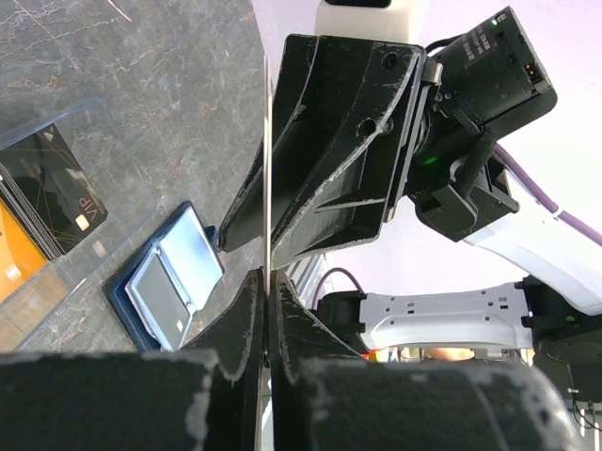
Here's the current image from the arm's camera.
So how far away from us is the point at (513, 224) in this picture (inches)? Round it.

14 inches

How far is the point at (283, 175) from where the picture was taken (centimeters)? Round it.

21 centimeters

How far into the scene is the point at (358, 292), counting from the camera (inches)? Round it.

23 inches

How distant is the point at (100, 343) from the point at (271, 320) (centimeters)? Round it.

29 centimeters

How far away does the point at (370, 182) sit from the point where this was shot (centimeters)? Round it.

22 centimeters

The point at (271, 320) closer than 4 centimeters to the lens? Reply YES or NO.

NO

